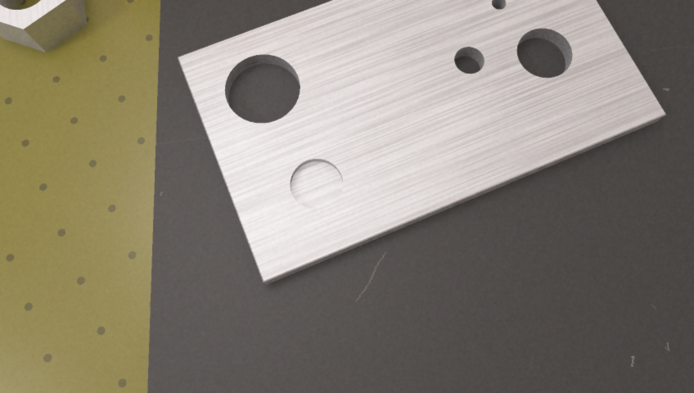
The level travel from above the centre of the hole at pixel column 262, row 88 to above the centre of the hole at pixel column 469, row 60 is 92 mm.
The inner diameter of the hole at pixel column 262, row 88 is 33 mm.
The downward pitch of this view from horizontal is 75 deg.
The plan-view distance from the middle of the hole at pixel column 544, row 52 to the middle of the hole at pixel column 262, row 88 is 126 mm.
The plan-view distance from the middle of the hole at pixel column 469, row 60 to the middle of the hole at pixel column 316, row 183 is 88 mm.
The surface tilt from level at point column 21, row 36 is 90 deg.
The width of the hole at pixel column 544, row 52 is 25 mm.
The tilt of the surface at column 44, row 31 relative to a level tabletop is 90 deg.
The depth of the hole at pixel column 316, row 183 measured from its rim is 4 mm.
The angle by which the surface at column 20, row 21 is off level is 0 deg.
